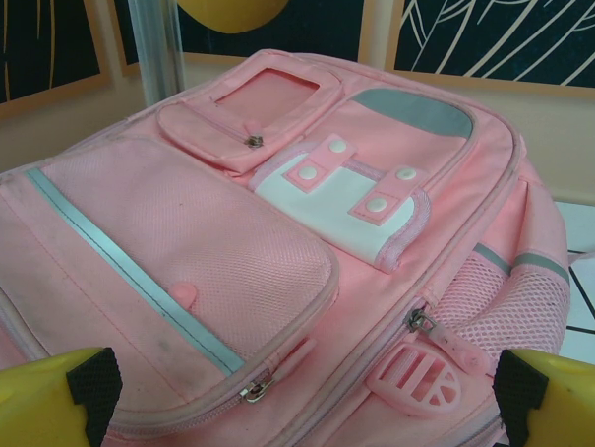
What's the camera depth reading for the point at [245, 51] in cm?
46.3 centimeters.
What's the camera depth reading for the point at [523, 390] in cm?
8.3 centimeters.
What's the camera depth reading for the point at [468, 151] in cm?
27.4 centimeters.
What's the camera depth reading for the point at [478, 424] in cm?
16.7 centimeters.
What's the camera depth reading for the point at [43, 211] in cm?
23.5 centimeters.
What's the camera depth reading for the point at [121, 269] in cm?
20.6 centimeters.
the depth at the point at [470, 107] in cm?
30.6 centimeters.
